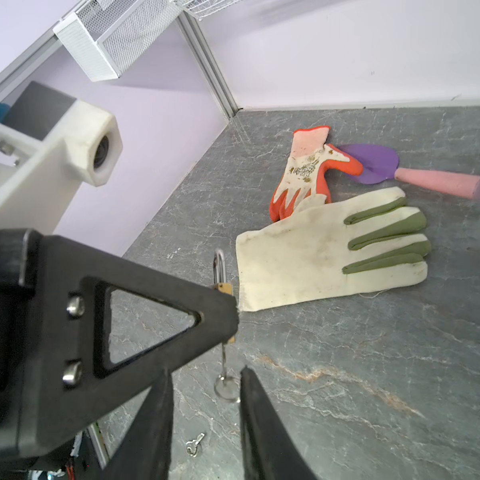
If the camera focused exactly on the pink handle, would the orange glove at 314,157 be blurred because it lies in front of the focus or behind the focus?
behind the focus

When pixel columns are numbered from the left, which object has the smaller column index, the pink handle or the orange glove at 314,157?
the orange glove

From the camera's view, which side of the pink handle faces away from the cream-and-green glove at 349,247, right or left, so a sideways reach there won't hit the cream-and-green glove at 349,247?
right

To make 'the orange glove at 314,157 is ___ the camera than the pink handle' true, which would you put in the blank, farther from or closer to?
farther from

